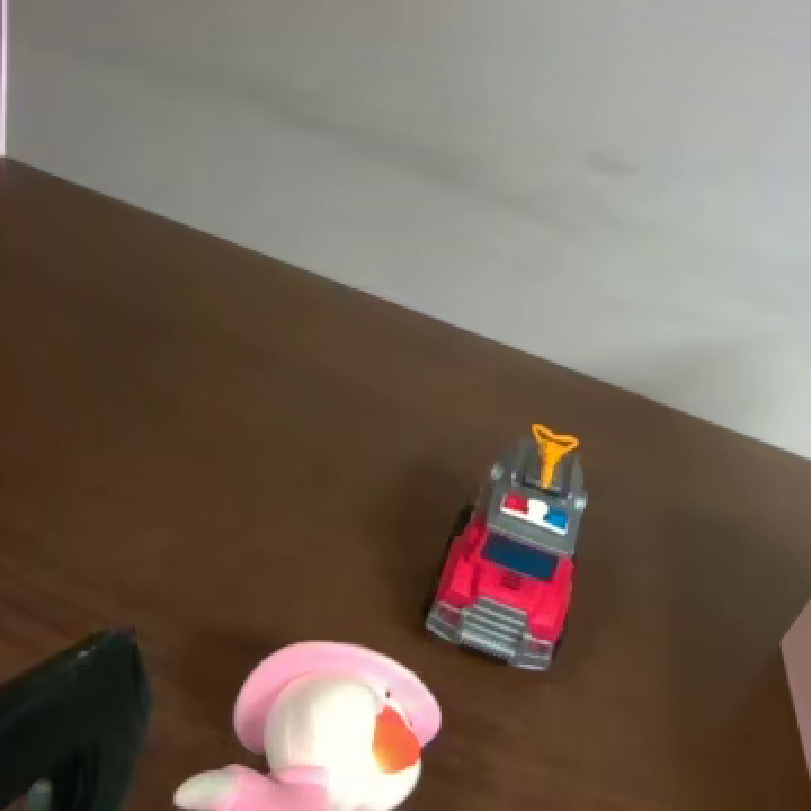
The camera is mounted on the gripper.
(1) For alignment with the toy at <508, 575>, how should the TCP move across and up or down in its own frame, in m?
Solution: Move 0.005 m right and 0.130 m down.
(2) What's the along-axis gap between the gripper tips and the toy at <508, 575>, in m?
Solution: 0.178 m along the approach axis.
